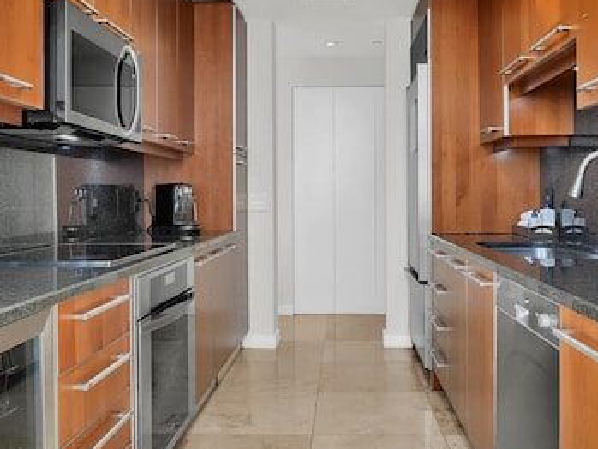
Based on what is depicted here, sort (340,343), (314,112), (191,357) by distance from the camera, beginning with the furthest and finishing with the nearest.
(314,112) → (340,343) → (191,357)

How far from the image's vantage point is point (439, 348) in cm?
324

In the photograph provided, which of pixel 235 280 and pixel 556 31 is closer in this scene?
pixel 556 31

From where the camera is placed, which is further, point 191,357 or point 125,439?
point 191,357

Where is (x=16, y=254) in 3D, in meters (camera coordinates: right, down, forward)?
(-1.09, 0.11, 2.39)

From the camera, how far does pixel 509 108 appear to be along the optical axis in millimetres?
2914

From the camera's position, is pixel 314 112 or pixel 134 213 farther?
pixel 314 112

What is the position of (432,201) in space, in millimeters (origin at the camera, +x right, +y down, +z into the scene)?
(783, -138, 3474)

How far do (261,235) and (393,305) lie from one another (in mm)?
1079

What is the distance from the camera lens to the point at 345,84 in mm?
5630

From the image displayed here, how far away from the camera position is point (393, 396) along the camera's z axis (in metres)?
3.38

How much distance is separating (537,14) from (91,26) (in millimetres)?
1766

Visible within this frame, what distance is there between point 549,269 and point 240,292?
9.00ft

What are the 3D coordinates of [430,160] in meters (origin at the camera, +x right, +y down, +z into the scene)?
(0.78, -0.38, 3.47)

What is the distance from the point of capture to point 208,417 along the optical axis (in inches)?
124

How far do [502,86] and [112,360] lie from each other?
2.20m

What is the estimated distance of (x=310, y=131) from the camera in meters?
5.71

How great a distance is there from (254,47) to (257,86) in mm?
297

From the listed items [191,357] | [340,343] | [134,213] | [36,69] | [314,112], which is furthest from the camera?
[314,112]

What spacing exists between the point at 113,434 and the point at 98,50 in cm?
139

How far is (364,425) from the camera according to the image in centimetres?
297

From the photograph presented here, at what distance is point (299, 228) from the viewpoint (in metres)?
5.82

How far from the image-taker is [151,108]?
10.6 ft
